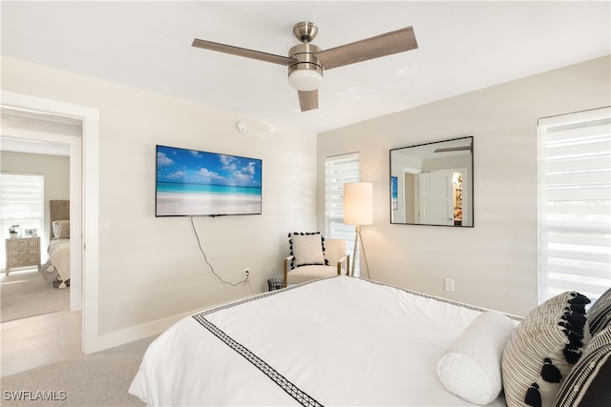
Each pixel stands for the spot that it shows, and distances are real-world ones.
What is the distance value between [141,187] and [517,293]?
3.77m

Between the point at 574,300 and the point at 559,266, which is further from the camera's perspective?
the point at 559,266

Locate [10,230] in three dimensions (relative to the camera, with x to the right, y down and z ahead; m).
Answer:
(-5.62, 0.51, 5.27)

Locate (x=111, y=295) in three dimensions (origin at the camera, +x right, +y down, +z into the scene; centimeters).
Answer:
(-184, 87, 262)

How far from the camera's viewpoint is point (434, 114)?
310 cm

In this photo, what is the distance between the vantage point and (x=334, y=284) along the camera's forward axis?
2279 millimetres

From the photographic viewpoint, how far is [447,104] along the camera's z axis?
3.00 metres

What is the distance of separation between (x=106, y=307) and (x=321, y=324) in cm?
226

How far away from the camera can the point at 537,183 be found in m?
2.47

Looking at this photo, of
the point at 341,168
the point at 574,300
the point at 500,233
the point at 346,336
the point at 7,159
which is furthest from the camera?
the point at 7,159

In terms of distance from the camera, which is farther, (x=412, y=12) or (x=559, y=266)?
(x=559, y=266)

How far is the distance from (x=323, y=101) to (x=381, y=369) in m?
2.65

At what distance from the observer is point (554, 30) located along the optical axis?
6.05 feet

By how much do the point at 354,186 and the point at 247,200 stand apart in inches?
53.9

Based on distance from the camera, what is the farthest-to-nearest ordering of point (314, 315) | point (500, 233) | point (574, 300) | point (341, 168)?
1. point (341, 168)
2. point (500, 233)
3. point (314, 315)
4. point (574, 300)

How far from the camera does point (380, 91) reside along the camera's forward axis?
2811 millimetres

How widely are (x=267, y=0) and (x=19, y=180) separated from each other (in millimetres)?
6784

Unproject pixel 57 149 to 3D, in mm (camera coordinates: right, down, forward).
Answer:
(-4822, -1059, 5379)

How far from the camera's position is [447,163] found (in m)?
3.00

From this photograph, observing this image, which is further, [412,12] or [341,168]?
[341,168]

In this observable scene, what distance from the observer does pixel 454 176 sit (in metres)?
2.95

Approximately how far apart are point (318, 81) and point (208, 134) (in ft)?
6.48

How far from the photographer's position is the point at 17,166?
5.45 meters
